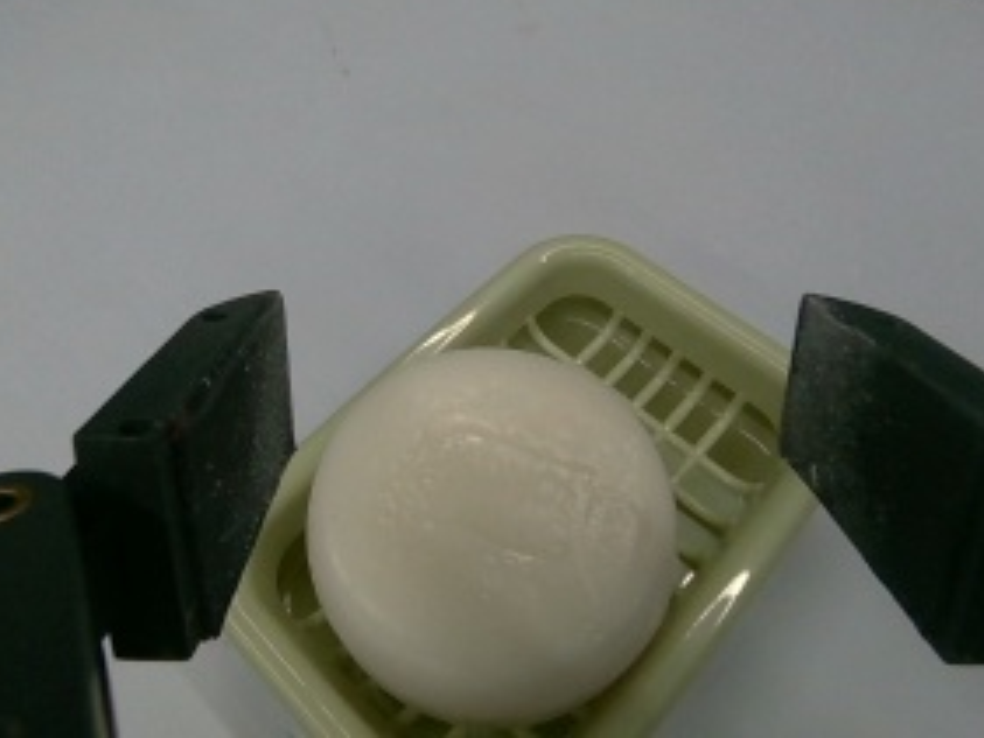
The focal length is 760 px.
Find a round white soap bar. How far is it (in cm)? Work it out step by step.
Location: (495, 519)
Edges: (309, 536), (674, 536)
Apparent size = 674 - 309 = 365 px
True size ≈ 6.2 cm
Depth = focal length × true size / apparent size = 760 × 6.2 / 365 = 12.9 cm
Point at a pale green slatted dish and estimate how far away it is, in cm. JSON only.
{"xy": [583, 306], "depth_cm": 19.1}
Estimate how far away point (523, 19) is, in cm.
29.1
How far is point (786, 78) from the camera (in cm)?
26.7
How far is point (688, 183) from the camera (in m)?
0.24
